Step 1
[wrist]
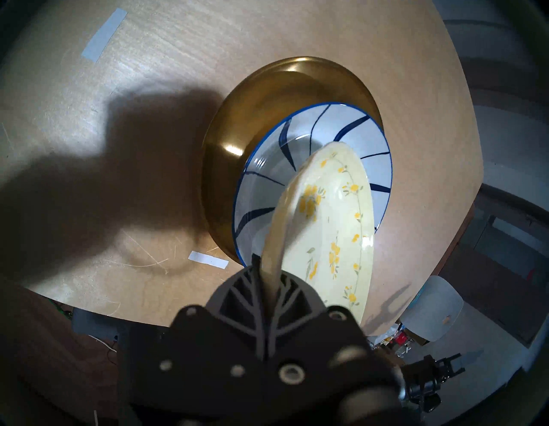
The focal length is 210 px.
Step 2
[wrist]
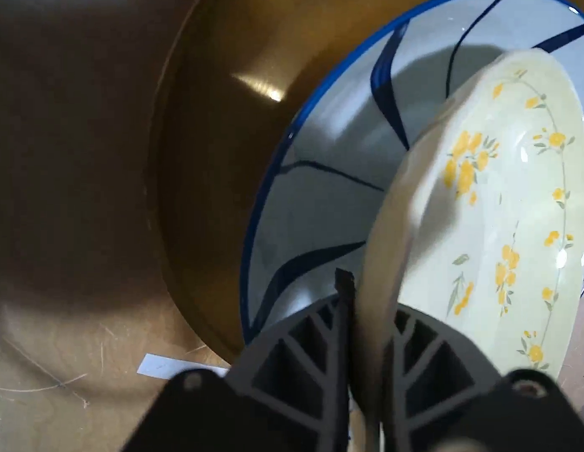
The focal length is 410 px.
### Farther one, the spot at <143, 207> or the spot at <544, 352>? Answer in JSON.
{"estimate": "spot at <544, 352>"}

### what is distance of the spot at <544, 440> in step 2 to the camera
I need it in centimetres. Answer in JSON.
{"estimate_cm": 5.5}

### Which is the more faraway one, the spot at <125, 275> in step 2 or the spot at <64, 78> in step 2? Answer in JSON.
{"estimate": "spot at <125, 275> in step 2"}

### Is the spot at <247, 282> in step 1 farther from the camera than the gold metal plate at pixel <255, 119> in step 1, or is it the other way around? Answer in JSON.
{"estimate": "gold metal plate at pixel <255, 119> in step 1"}

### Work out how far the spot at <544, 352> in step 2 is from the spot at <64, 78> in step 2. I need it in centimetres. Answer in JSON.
{"estimate_cm": 23.5}

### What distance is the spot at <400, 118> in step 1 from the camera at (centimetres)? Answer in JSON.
{"estimate_cm": 26.6}

